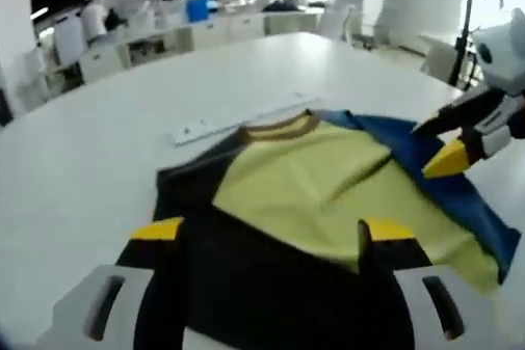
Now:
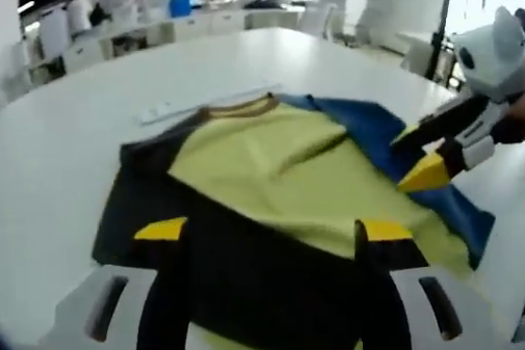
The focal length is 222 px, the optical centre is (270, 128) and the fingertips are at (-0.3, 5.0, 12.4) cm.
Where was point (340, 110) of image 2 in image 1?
[381, 129]
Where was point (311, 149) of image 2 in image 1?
[359, 173]
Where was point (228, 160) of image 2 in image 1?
[274, 188]
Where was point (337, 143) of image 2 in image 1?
[381, 165]
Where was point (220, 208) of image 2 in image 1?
[274, 242]
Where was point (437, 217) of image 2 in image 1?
[474, 238]
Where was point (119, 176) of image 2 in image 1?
[156, 204]
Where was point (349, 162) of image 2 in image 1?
[395, 185]
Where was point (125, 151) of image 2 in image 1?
[161, 177]
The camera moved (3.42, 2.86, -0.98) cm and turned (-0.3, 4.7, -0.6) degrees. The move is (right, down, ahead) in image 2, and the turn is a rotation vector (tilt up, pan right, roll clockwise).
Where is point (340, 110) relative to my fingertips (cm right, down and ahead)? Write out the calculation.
In image 1: (381, 129)
Lens distortion: too large to triangulate
Depth by eye ≈ 33.0 cm
Right of the camera ≈ 10.8 cm
Down from the camera ≈ -2.8 cm
Offset = (right, down, depth) - fingertips = (10.8, -2.8, 33.0) - (-0.3, 5.0, 12.4) = (11.1, -7.8, 20.6) cm
Would closing now pinch that exact spot? no
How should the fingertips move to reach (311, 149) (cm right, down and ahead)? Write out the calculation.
In image 1: (359, 173)
Lens distortion: too large to triangulate
Depth by eye ≈ 26.4 cm
Right of the camera = (x - centre x) · depth / focal length = (311 - 270) · 26.4 / 222 = 4.9 cm
Down from the camera = (y - centre y) · depth / focal length = (149 - 128) · 26.4 / 222 = 2.5 cm
Offset = (right, down, depth) - fingertips = (4.9, 2.5, 26.4) - (-0.3, 5.0, 12.4) = (5.2, -2.5, 14.0) cm
Would closing now pinch that exact spot? no
